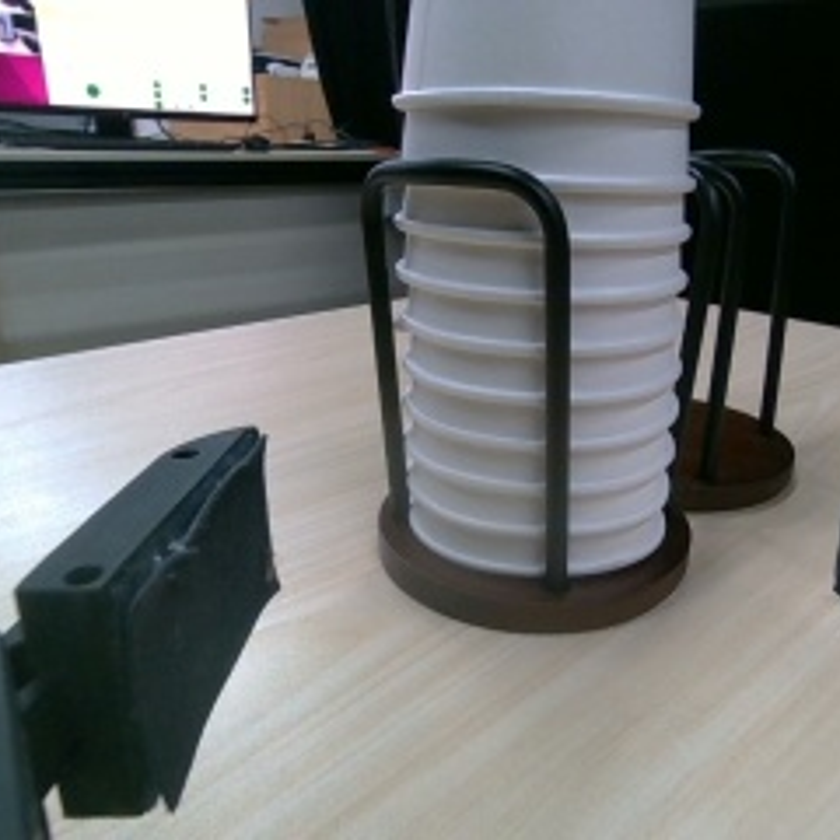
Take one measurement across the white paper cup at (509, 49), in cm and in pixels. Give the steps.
Real size ≈ 7.4 cm
Endpoints: (407, 49), (691, 49)
Size in the image = 691 - 407 = 284 px
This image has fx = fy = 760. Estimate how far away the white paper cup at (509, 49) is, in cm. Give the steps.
Distance from the camera = focal length × real size / size in the image = 760 × 7.4 / 284 = 19.8 cm
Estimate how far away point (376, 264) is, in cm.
22.6
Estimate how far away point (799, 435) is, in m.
0.38
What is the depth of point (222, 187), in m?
1.49
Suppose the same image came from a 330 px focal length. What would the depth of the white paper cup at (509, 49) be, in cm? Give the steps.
Distance from the camera = focal length × real size / size in the image = 330 × 7.4 / 284 = 8.6 cm
